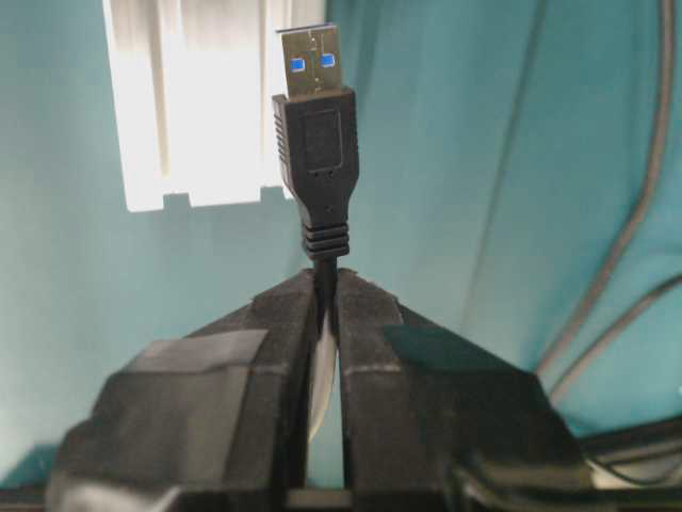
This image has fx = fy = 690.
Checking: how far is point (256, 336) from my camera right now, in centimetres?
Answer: Estimated at 10.2 cm.
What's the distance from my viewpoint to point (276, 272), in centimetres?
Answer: Looks like 27.1 cm.
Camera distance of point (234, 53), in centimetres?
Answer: Point (234, 53) sits about 19.6 cm away.
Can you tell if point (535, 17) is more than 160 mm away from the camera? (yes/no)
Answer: yes
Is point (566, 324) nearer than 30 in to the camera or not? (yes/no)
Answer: yes
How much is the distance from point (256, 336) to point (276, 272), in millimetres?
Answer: They're about 170 mm apart.
